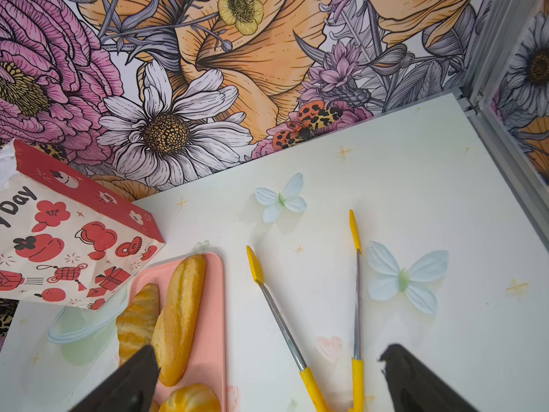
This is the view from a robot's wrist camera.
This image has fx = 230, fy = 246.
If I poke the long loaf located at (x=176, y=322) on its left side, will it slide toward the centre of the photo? Yes.
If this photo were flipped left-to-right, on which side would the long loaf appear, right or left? Right.
